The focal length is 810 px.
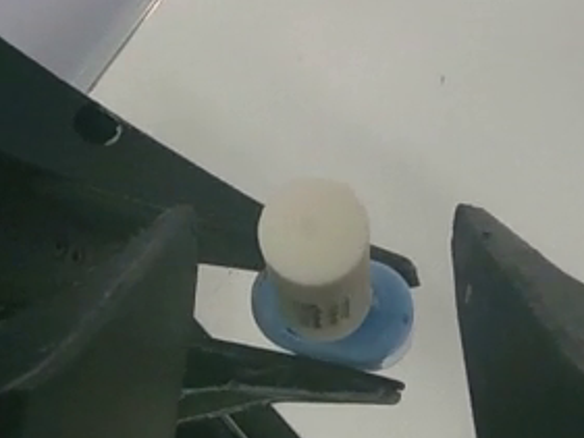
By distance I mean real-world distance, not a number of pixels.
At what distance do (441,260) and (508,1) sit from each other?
0.670 ft

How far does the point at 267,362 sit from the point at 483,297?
68mm

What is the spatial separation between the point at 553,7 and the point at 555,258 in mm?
187

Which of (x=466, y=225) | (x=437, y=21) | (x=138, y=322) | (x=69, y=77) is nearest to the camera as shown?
(x=138, y=322)

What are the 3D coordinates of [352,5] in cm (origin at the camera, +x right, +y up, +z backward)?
(5.1, 18.0, -66.6)

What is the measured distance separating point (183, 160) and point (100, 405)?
0.086 metres

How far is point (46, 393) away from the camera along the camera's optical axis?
74 mm

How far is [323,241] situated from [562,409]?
0.042 meters

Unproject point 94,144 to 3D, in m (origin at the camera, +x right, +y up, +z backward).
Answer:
(-0.038, 0.015, -0.156)

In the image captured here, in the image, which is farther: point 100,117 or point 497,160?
point 497,160

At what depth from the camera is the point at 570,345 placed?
0.275 ft

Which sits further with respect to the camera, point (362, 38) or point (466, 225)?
point (362, 38)

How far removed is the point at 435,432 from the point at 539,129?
0.726 ft

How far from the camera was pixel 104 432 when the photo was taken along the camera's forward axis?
90 mm

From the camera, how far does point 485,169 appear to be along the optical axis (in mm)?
582

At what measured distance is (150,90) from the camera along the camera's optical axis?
75.2 centimetres

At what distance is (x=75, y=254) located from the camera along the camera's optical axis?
0.181m

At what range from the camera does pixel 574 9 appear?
571 mm

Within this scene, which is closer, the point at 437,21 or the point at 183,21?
the point at 437,21

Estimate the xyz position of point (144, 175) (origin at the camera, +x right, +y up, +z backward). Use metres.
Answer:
(-0.029, 0.009, -0.162)

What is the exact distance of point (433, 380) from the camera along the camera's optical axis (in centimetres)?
56.9

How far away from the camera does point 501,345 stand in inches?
3.95

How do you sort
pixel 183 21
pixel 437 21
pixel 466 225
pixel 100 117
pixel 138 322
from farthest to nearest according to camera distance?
pixel 183 21 → pixel 437 21 → pixel 100 117 → pixel 466 225 → pixel 138 322
